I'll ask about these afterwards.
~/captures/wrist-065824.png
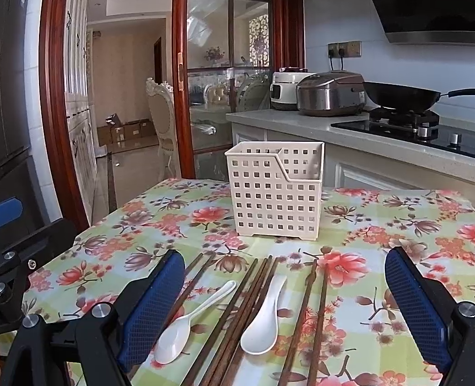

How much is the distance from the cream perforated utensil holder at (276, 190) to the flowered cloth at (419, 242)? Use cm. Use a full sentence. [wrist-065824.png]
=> The Euclidean distance from the cream perforated utensil holder at (276, 190) to the flowered cloth at (419, 242) measures 26.2 centimetres.
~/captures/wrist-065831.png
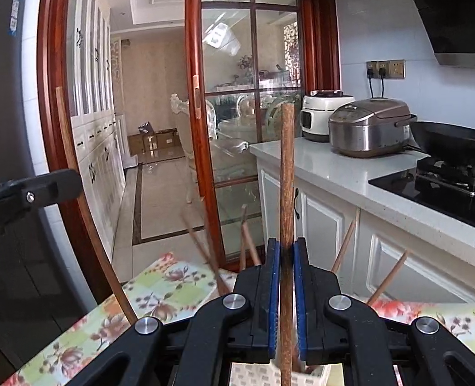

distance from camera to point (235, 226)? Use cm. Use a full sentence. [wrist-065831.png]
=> From where the picture was taken, point (235, 226) is about 171.2 centimetres away.
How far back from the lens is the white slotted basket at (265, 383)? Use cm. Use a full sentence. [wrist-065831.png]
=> The distance from the camera to the white slotted basket at (265, 383) is 27.0 centimetres.
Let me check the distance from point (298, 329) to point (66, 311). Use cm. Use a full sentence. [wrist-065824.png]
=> From point (298, 329) to point (66, 311) it is 32.1 centimetres.
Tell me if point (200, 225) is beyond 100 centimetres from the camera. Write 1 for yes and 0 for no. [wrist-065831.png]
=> 1
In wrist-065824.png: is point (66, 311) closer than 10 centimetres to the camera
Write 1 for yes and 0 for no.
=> 0
